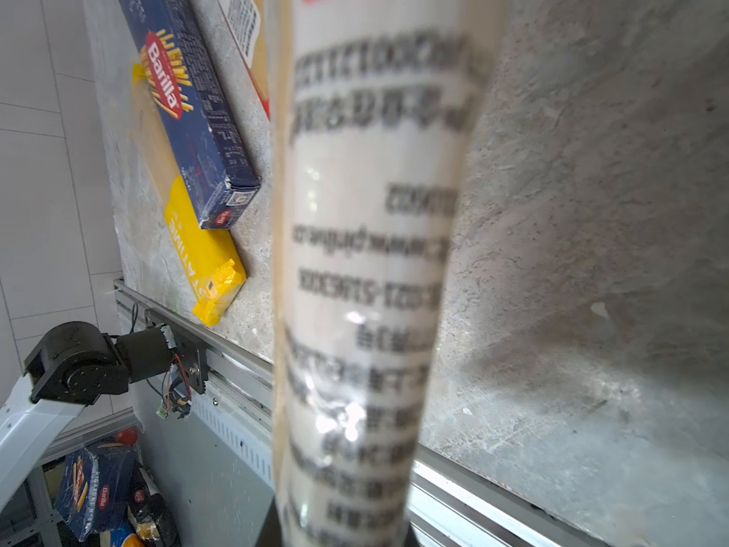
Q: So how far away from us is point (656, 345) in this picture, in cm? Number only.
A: 13.7
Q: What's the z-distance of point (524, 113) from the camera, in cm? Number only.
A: 15.5
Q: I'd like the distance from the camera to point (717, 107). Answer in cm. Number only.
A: 11.8
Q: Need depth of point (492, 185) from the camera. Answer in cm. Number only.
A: 16.9
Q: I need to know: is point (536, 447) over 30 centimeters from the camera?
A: No
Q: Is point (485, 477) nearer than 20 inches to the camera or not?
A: Yes
